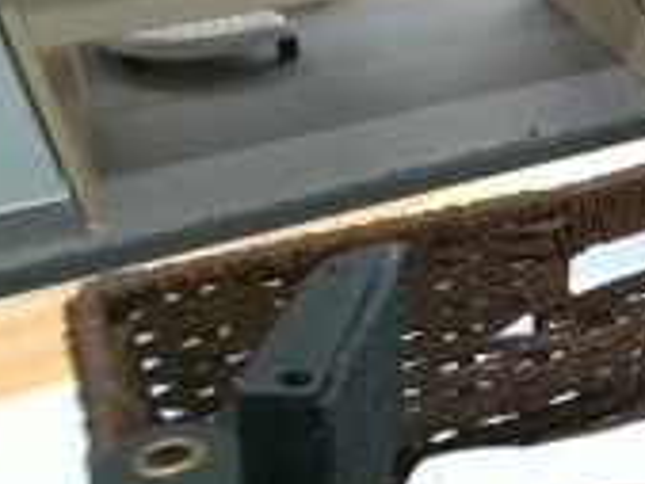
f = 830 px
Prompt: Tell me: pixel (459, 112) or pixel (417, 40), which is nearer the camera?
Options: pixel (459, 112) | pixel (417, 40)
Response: pixel (459, 112)

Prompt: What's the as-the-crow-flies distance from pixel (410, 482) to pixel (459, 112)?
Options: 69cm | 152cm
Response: 152cm

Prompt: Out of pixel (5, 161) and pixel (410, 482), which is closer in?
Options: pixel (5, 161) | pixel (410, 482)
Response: pixel (410, 482)

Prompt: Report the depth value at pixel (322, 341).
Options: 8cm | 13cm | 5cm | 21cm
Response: 8cm

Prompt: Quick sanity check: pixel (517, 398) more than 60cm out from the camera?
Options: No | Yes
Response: No

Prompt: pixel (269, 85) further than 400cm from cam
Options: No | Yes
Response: No

